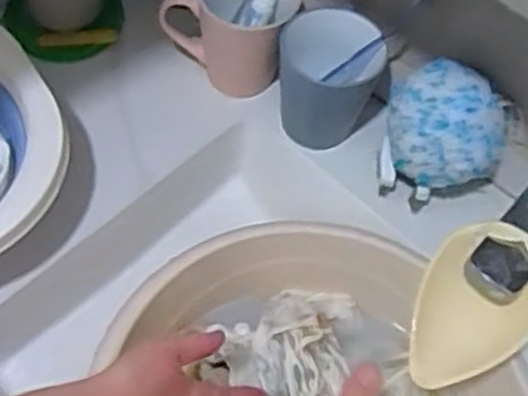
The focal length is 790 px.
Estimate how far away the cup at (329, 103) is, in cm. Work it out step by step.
Opposite edges: (329, 8), (329, 148)
Physical size ~ 12.5 cm
Size in pixels = 148 - 8 = 140 px
Depth = focal length * physical size / size in pixels = 790 * 12.5 / 140 = 70.5 cm
